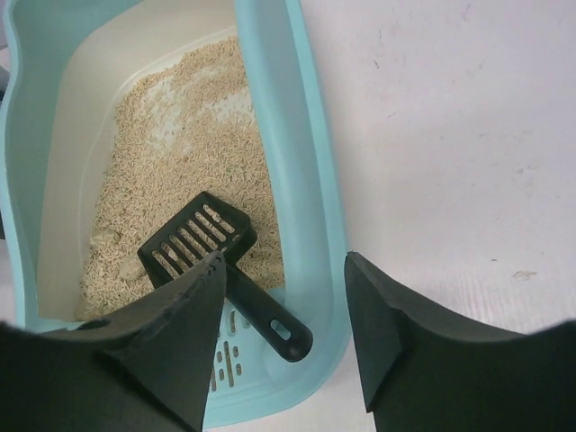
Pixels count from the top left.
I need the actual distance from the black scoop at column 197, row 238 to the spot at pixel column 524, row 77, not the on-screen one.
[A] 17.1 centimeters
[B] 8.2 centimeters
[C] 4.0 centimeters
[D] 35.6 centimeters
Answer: [D]
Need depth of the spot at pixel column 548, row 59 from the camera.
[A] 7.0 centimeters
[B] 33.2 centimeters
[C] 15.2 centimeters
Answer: [B]
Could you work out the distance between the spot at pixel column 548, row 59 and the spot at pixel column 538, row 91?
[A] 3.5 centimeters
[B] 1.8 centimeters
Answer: [A]
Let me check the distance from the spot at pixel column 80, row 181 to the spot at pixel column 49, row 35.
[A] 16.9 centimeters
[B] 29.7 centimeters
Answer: [A]
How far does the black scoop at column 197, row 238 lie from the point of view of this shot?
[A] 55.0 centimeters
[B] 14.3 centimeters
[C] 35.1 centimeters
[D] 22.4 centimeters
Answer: [C]
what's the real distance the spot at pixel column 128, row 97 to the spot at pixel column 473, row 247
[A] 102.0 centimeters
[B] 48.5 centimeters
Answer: [B]
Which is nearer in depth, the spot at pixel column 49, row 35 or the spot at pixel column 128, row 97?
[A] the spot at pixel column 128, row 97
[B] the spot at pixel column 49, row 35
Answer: [B]
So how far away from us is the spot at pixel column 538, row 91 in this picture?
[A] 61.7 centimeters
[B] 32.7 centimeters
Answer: [B]
